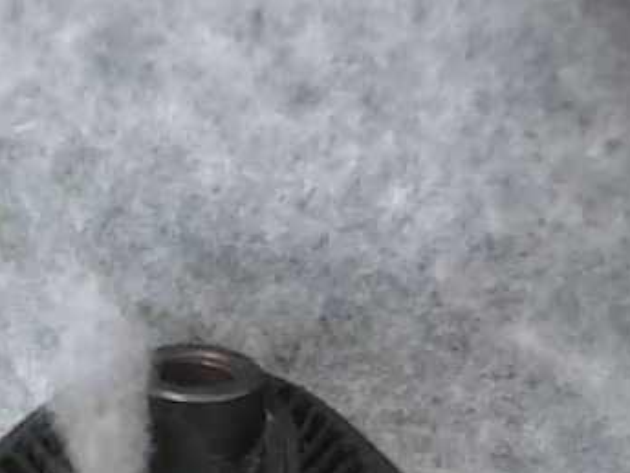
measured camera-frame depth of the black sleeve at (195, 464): 10.5 centimeters
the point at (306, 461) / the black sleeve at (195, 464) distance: 1.5 centimeters
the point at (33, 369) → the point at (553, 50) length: 8.5 centimeters
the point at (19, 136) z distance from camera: 10.9 centimeters
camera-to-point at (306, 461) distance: 10.7 centimeters
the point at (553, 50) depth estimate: 11.5 centimeters
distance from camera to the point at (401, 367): 12.4 centimeters
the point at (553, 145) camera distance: 11.8 centimeters
